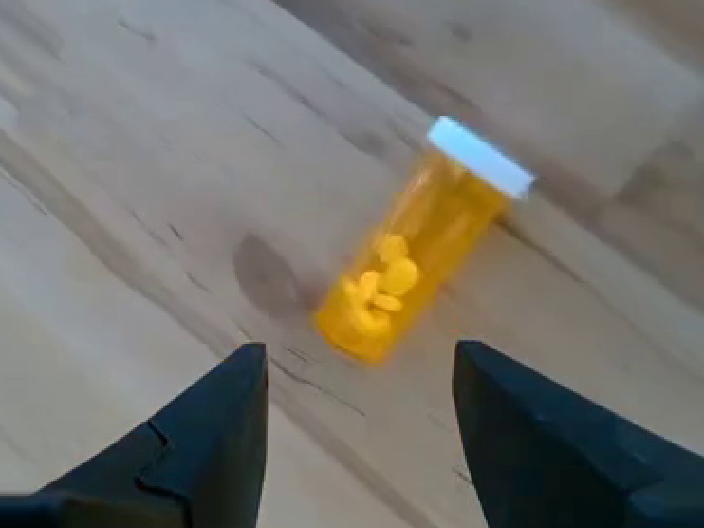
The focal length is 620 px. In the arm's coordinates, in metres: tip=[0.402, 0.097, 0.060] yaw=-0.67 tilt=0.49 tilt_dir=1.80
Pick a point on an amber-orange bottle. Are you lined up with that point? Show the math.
Amber-orange bottle: pixel (403, 270)
Where the gripper would land: (440, 315)
Offset right in the picture ≈ -0.009 m
Offset up in the picture ≈ 0.012 m
Picture right, in the arm's axes = (cos(yaw), sin(yaw)) = (cos(-0.67), sin(-0.67)) = (0.784, -0.621)
Picture up, in the arm's axes = (-sin(yaw), cos(yaw)) = (0.621, 0.784)
Move = offset right · picture right + offset up · picture up = -0.009 · (0.784, -0.621) + 0.012 · (0.621, 0.784) = (0.000, 0.015) m
Target = tip + move = (0.402, 0.097) + (0.000, 0.015) = (0.402, 0.112) m
Distance to move = √(0.000² + 0.015²) = 0.015 m
Lined up (within 0.02 m)? 0.015 < 0.02, so yes
